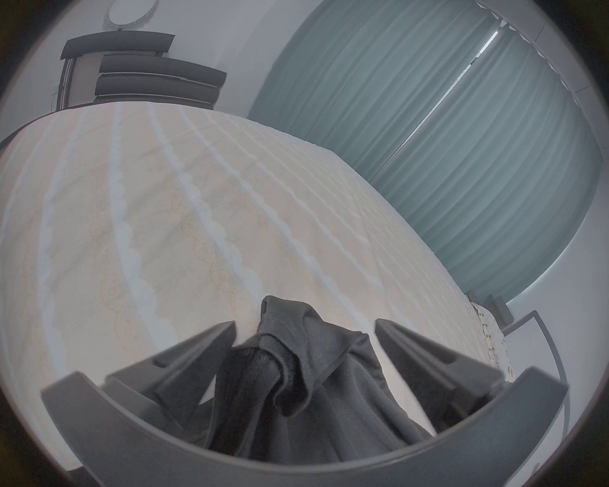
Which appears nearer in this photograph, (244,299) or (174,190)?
(244,299)

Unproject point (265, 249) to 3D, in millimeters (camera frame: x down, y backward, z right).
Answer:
(5, -161, -38)

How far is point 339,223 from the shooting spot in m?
0.292

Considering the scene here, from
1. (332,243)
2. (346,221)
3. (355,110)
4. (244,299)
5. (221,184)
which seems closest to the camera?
(244,299)

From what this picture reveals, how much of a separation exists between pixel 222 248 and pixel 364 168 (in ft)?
4.413

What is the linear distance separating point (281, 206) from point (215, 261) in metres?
0.129

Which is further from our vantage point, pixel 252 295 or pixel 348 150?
pixel 348 150

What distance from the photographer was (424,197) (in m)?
1.035

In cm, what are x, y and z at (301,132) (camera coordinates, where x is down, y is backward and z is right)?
(-104.2, -135.9, -1.9)

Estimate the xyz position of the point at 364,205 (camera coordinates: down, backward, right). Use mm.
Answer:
(-118, -488, 191)

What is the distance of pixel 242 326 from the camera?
0.104 meters

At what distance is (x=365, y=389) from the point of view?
101 millimetres

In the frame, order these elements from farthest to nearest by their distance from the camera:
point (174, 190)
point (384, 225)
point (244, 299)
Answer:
point (384, 225) > point (174, 190) > point (244, 299)

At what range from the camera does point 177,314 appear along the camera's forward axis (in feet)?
0.276

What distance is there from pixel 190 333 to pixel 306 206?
22.9 cm

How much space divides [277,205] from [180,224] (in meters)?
0.126

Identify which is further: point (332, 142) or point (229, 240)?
point (332, 142)

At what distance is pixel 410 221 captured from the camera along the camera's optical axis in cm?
114.3

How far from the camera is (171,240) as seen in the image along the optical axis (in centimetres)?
11.0

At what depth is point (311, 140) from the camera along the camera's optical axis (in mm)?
1345

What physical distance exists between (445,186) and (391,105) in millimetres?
726

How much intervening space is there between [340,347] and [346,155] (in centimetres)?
141.8

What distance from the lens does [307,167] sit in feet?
1.374
